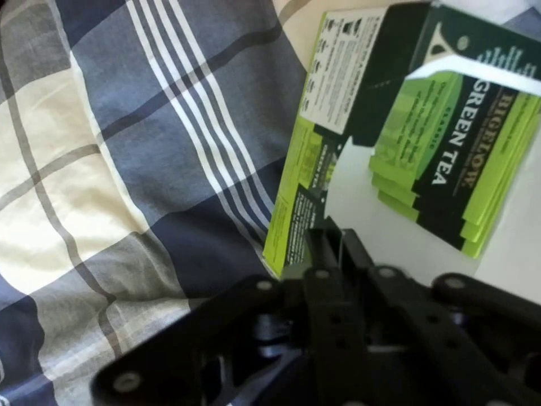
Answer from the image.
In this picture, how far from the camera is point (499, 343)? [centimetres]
The depth is 10.9 centimetres.
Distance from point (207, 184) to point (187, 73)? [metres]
Approximately 0.077 metres.
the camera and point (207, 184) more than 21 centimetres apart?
yes
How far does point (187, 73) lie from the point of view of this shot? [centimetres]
The depth is 28.1 centimetres.
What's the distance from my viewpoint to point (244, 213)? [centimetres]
Looks like 27.6 centimetres.
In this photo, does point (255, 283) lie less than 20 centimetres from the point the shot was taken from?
yes
